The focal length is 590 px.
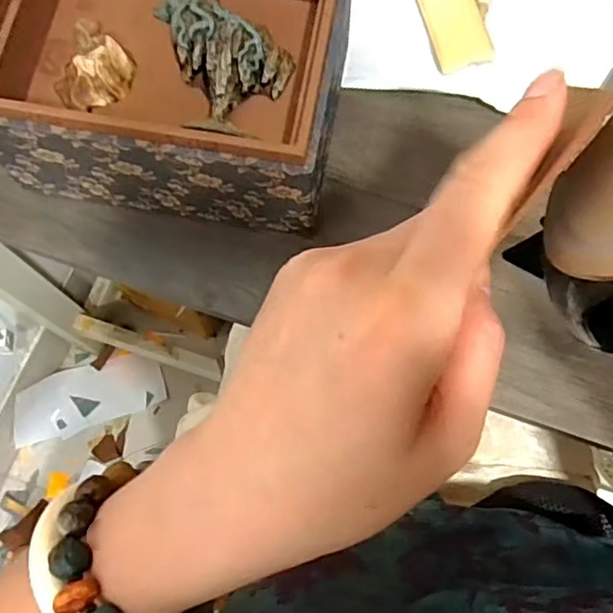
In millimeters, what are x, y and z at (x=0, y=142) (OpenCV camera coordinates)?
(-189, -100, 385)

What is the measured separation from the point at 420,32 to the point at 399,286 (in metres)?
0.409

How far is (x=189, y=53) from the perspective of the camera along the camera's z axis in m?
0.396

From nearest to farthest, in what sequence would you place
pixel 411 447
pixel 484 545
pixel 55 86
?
pixel 411 447, pixel 484 545, pixel 55 86

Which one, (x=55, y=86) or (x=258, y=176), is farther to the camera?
(x=55, y=86)

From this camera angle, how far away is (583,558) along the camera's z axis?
34.8 centimetres

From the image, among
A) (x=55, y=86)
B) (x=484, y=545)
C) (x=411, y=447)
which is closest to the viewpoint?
(x=411, y=447)

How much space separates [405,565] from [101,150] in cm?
30.6

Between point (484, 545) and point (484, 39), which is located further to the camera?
point (484, 39)

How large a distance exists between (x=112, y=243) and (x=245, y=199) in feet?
0.363

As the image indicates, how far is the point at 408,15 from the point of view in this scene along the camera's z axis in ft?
1.608

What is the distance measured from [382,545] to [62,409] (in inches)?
36.38

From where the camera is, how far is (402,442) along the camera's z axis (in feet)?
0.495

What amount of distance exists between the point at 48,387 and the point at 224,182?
854mm

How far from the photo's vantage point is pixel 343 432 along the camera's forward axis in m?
0.149

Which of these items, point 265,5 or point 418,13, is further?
point 418,13

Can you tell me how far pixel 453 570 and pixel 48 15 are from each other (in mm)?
448

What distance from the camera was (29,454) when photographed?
110.0cm

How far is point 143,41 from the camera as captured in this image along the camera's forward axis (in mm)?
426

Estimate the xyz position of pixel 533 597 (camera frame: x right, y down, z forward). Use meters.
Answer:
(0.105, 0.135, 0.258)

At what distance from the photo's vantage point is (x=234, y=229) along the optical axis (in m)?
0.433

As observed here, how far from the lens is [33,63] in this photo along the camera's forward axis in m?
0.412

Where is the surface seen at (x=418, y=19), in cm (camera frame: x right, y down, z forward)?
(9.2, -23.0, 48.8)
